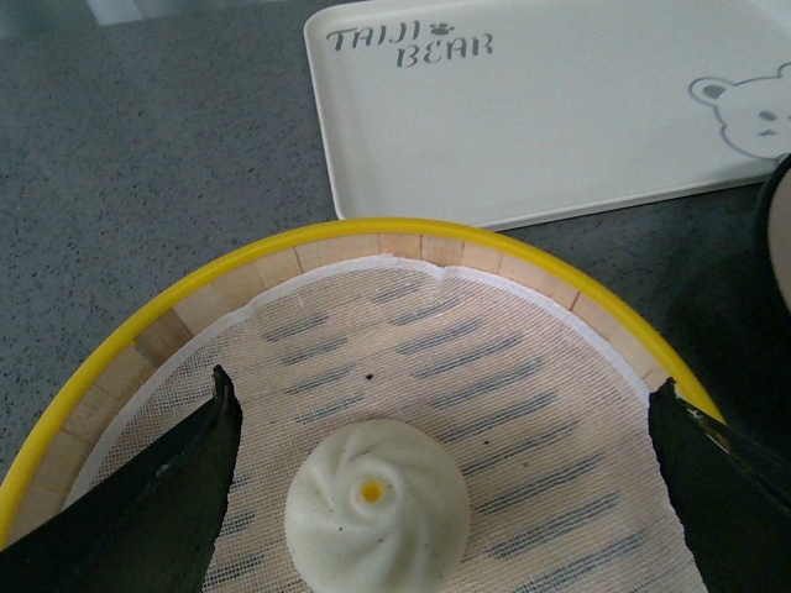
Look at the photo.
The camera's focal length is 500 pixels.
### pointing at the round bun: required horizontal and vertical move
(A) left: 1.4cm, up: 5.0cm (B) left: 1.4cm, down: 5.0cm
B

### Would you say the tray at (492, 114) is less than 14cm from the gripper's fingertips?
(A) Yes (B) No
B

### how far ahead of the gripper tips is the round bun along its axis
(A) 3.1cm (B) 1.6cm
B

